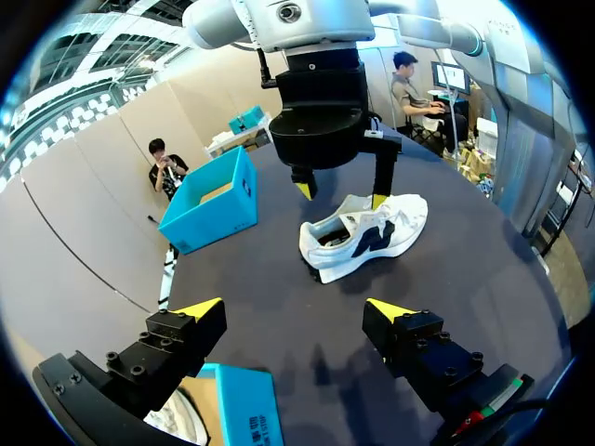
Who's closer to the camera, the surface at (241,273) or the surface at (335,99)? -> The surface at (335,99)
I'd like to know the distance between the surface at (425,93) and the surface at (241,273). In m, please. -> 2.92 m
Please identify which of the surface at (265,268) and the surface at (172,133) is nearest the camera. -> The surface at (265,268)
What distance separates the surface at (172,133) from the surface at (220,124)? In m, please. -> 0.69 m
Need depth of the surface at (425,93) from the camera. In m, please. -> 1.71 m
